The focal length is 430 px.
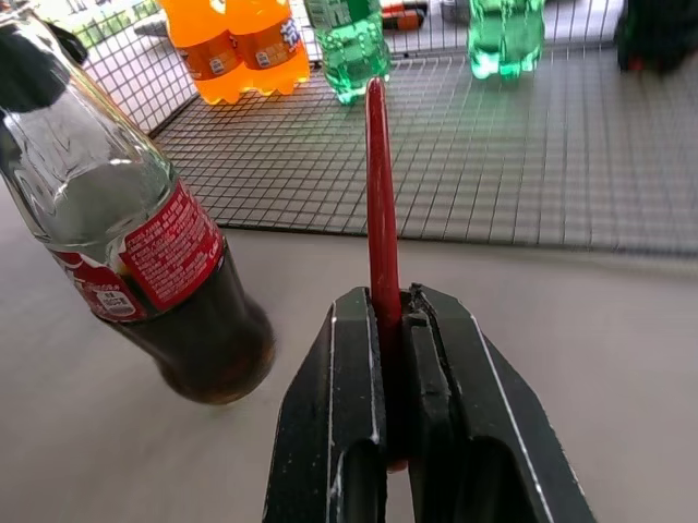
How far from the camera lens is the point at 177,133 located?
420 millimetres

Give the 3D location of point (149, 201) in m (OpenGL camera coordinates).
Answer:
(-0.068, 0.022, -0.149)

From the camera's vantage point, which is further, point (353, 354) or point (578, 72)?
point (578, 72)

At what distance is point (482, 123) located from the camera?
310mm

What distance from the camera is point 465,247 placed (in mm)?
226

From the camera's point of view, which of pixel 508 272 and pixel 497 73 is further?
pixel 497 73

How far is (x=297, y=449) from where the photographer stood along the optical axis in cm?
5.7

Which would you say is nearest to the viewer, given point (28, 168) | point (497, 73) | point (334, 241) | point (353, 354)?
point (353, 354)

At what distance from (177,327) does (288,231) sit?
0.376 ft

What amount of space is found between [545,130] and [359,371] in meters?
0.281

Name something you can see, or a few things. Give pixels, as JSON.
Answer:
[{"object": "red label band", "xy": [165, 256]}]

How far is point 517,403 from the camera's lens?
0.061 m

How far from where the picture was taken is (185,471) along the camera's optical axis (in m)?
0.183

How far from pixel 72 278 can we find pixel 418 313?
13.5cm

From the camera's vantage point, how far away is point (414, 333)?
0.072m

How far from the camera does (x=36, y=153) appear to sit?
0.432 feet

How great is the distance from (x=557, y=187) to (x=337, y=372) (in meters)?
0.227

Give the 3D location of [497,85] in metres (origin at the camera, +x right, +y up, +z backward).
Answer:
(0.123, 0.143, -0.343)
